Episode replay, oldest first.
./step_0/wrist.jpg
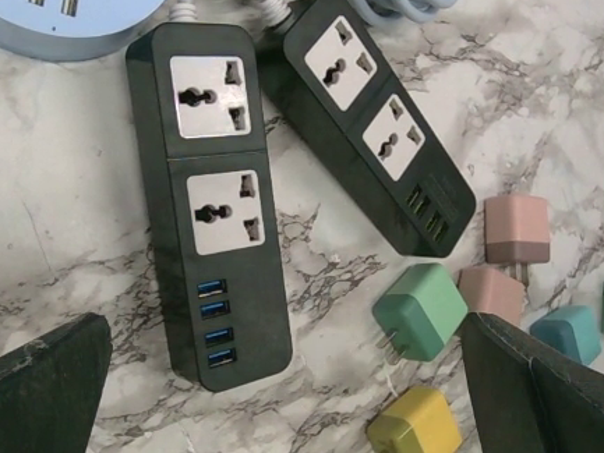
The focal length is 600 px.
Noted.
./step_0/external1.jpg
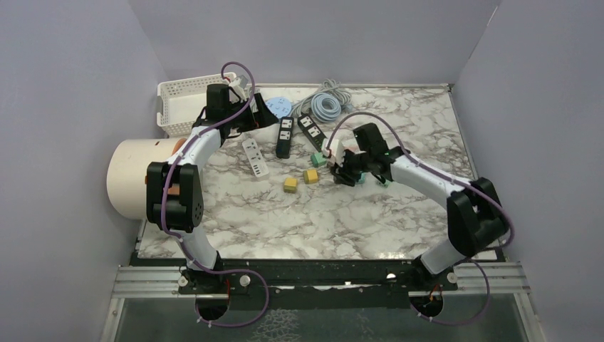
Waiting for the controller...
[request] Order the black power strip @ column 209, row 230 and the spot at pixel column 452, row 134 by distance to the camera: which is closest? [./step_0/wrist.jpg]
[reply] the black power strip @ column 209, row 230
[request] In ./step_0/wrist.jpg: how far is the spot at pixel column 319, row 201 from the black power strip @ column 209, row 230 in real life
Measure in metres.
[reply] about 0.094 m
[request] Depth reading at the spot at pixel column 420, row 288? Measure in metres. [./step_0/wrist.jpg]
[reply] about 0.342 m
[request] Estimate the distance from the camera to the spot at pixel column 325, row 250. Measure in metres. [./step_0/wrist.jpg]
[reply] about 0.340 m
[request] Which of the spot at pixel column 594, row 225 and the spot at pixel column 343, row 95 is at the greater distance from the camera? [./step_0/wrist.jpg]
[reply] the spot at pixel column 594, row 225
